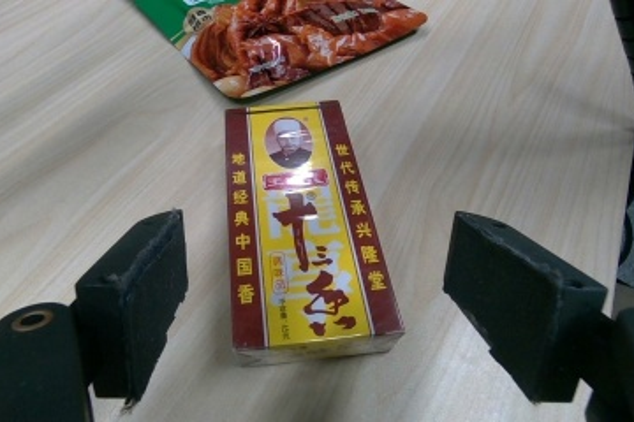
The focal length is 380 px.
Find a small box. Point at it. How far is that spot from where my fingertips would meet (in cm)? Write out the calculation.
Where the fingertips would meet: at (318, 233), depth ≈ 11.2 cm
Small box: at (305, 229), depth ≈ 15.1 cm
Ahead = object depth − fingertip depth = 15.1 − 11.2 = 3.9 cm
Right of the fingertips ≈ -0.1 cm
Down from the fingertips ≈ 0.1 cm
Distance = √(ahead² + right² + down²) = √(3.9² + (-0.1)² + 0.1²) = 3.9 cm
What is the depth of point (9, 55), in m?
0.259
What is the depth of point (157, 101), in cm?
23.1
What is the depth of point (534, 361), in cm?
7.0
